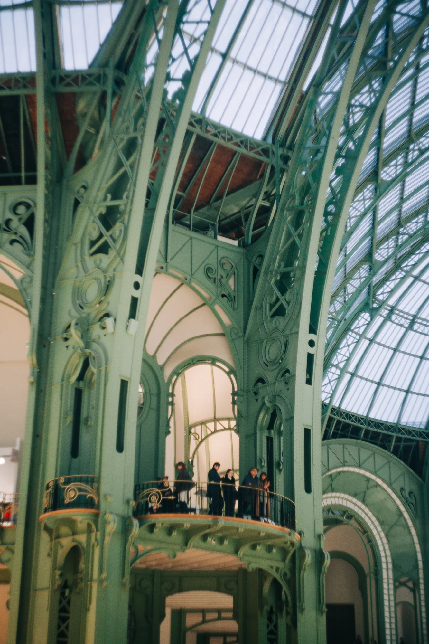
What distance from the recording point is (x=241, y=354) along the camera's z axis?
26.6m

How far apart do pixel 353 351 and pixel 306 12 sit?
62.0 feet

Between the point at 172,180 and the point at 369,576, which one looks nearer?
the point at 172,180

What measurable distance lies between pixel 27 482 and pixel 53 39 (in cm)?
1343

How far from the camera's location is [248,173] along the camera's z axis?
2728cm

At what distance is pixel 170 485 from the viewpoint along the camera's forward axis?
31.7m

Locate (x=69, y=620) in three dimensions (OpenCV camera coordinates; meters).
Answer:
(-3.83, 7.87, 19.42)

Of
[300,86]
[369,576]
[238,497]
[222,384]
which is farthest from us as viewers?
[369,576]

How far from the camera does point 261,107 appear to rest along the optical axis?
2609cm

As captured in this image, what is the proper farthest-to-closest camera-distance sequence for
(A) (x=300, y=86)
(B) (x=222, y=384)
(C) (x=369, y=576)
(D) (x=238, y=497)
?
(C) (x=369, y=576)
(B) (x=222, y=384)
(A) (x=300, y=86)
(D) (x=238, y=497)

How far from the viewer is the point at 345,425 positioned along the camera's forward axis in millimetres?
41188

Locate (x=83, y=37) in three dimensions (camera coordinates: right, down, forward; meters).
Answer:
(-4.05, -8.83, 22.81)

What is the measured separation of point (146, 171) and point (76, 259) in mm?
3612

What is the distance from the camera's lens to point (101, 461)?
1941cm

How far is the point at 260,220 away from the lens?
93.8 feet

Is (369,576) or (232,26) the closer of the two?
(232,26)

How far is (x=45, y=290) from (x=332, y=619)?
103 ft

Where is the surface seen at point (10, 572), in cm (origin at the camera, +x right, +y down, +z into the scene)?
(-629, 771, 2269)

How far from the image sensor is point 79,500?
1953cm

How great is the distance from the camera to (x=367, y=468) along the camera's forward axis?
40.6 metres

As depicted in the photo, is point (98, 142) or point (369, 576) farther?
point (369, 576)

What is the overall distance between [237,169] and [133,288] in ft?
26.8

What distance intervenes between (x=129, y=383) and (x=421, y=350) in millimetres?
26921
